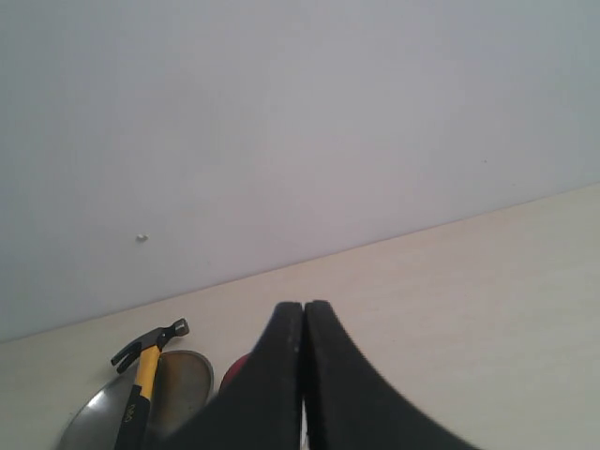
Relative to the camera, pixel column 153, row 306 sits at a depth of 823 mm.
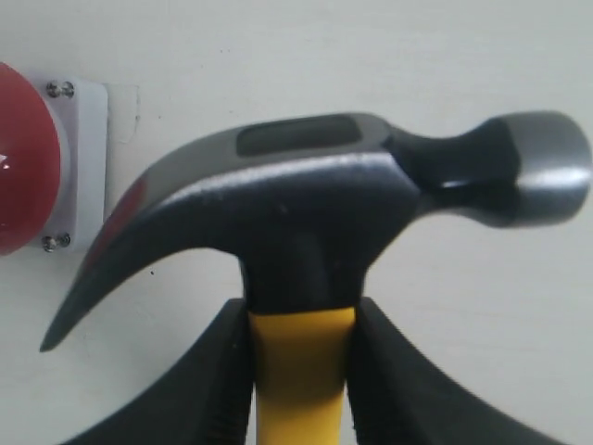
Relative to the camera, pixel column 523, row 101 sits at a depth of 191 mm.
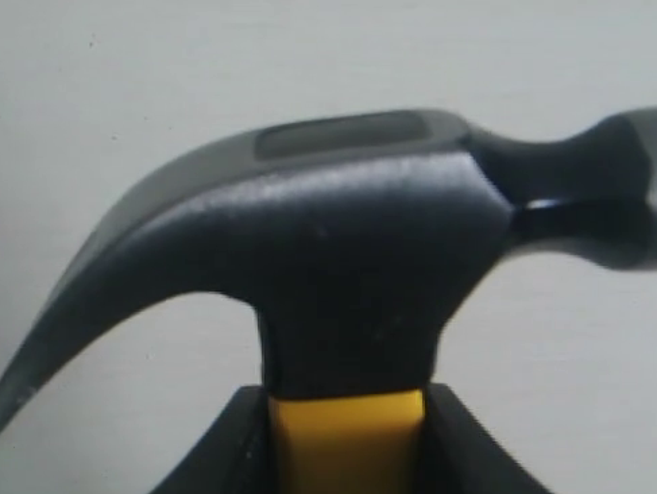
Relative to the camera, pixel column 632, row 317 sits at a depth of 213 mm.
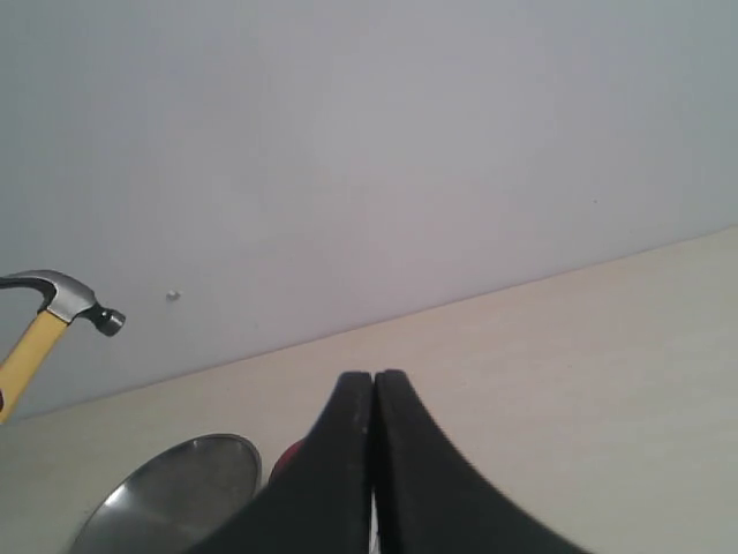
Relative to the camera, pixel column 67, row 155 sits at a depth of 682 mm.
